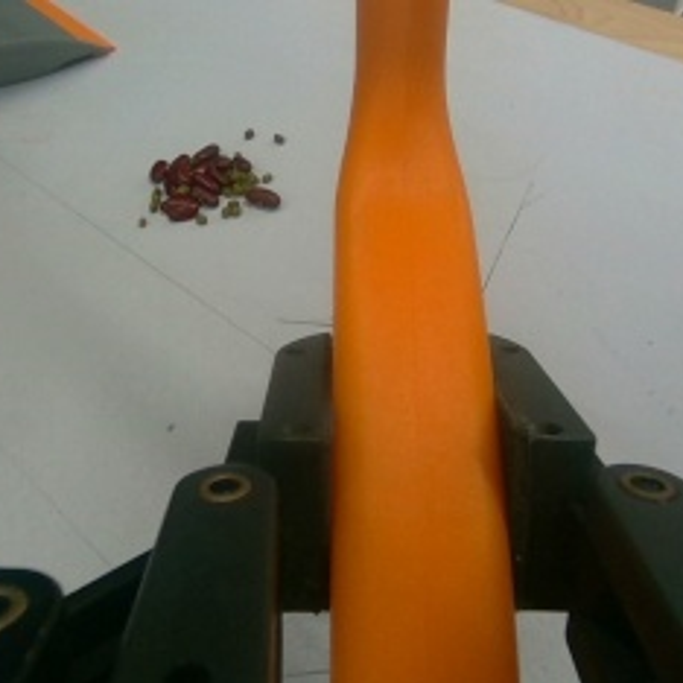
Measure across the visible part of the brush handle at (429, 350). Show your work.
Actual size ≈ 2.3 cm
Edges: (334, 350), (488, 350)
Apparent size = 488 - 334 = 154 px
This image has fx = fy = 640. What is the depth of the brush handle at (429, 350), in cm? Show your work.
Distance from the camera = focal length * actual size / apparent size = 640 * 2.3 / 154 = 9.6 cm
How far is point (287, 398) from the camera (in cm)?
8.8
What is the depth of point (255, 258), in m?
0.276
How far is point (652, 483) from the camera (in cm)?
7.2
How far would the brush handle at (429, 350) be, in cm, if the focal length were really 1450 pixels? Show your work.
Distance from the camera = focal length * actual size / apparent size = 1450 * 2.3 / 154 = 21.7 cm
